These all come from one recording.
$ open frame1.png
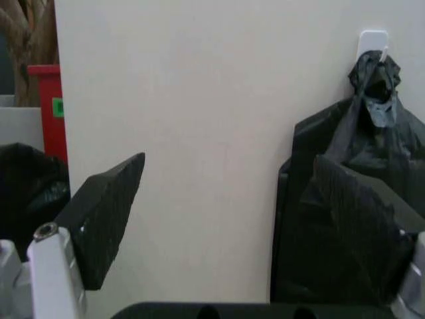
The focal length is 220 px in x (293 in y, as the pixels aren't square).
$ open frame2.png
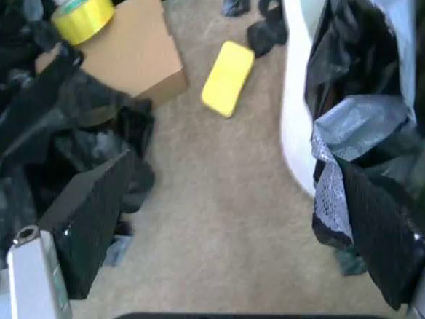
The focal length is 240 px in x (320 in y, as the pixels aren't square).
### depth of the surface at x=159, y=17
48.9 cm.

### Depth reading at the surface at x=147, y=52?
47.4 cm.

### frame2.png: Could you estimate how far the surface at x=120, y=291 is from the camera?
42.8 cm.

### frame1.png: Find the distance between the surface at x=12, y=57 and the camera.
72.5 cm.

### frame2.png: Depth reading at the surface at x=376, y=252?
9.0 cm.

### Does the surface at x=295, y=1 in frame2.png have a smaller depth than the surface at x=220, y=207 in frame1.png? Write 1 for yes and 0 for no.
1

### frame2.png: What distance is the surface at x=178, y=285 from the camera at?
41.4 cm.

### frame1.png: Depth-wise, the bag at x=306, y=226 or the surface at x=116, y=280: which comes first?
The bag at x=306, y=226.

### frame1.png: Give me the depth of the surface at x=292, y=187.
42.7 cm.

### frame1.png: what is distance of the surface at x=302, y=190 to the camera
42.6 cm.

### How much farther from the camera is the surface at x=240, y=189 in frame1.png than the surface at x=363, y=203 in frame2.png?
36.3 cm.

